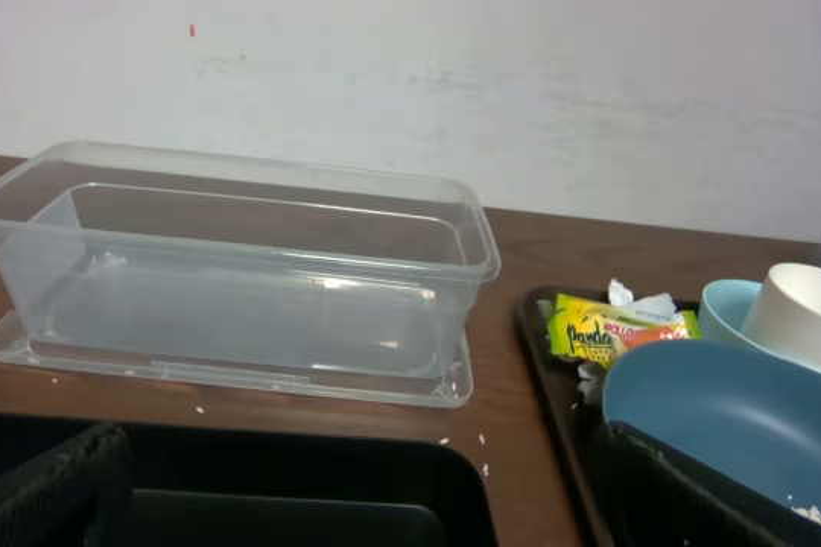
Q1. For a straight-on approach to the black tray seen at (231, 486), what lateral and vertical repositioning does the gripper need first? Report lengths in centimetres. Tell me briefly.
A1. Go 6.5 cm left and 13.9 cm down.

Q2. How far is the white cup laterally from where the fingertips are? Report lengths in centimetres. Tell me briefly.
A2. Approximately 28.5 cm right.

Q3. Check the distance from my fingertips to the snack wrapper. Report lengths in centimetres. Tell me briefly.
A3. It's 30.4 cm.

